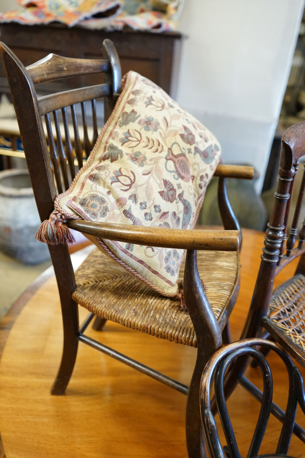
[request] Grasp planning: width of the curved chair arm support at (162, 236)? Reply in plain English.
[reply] The curved chair arm support at (162, 236): about 1.1 inches.
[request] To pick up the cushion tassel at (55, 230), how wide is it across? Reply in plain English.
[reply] 2.4 inches
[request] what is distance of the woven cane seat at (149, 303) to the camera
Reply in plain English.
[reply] Depth: 38.1 inches.
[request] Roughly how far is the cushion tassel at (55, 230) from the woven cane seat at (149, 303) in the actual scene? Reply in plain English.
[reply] About 9.2 inches, straight-line.
